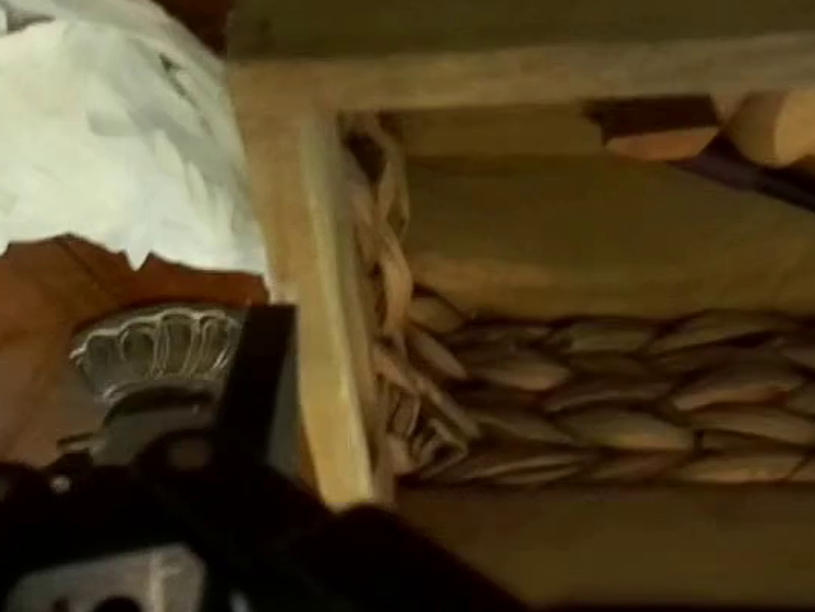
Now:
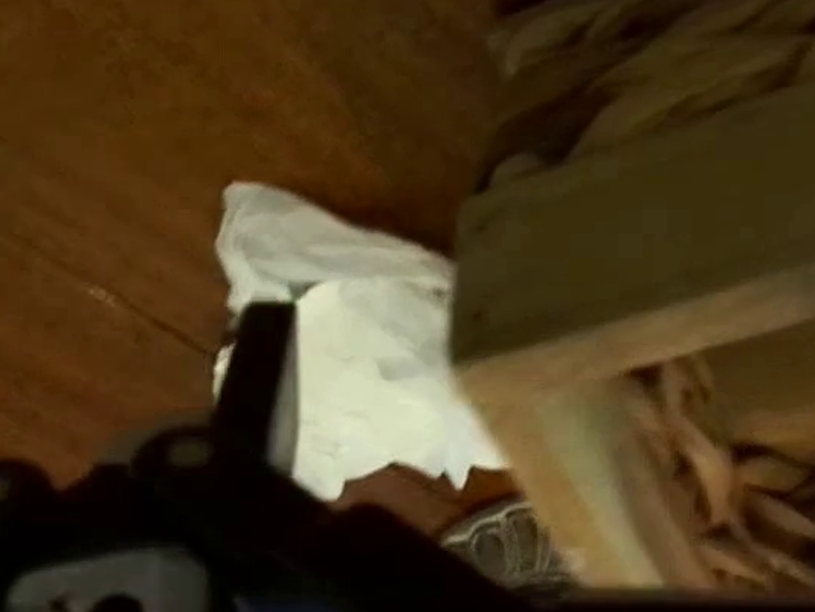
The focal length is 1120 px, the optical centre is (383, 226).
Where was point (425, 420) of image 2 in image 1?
[118, 191]
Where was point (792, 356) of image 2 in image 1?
[479, 210]
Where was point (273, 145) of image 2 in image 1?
out of view
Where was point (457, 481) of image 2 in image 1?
[133, 261]
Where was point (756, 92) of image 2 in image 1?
out of view
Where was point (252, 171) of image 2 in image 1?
out of view
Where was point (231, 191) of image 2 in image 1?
out of view
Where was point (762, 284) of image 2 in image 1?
[543, 54]
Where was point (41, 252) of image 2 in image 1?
out of view
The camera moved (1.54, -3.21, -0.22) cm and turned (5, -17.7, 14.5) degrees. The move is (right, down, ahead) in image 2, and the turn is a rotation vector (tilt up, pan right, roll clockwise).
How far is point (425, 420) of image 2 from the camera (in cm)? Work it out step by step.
In image 1: (118, 191)
Lens distortion: small
Corrected for the turn = (118, 191) rotated by (-5, 17.7, -14.5) degrees = (477, 311)
Disparity in y = 311 - 420 = -109 px
Pixels from centre = 311 - 226 = 85 px
Depth = (focal length × move down - pixels from centre × move ahead) / disparity = (1120 × (-3.21) - 85 × (-0.22)) / (-109) = (-3595.2 - (-18.7)) / (-109) = -3576.5 / (-109) = 32.8 cm
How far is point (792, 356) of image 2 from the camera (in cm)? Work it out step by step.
In image 1: (479, 210)
Lens distortion: small
Corrected for the turn = (479, 210) rotated by (-5, 17.7, -14.5) degrees = (851, 238)
Disparity in y = 238 - 356 = -118 px
Pixels from centre = 238 - 226 = 12 px
Depth = (focal length × move down - pixels from centre × move ahead) / disparity = (1120 × (-3.21) - 12 × (-0.22)) / (-118) = (-3595.2 - (-2.64)) / (-118) = -3592.56 / (-118) = 30.4 cm
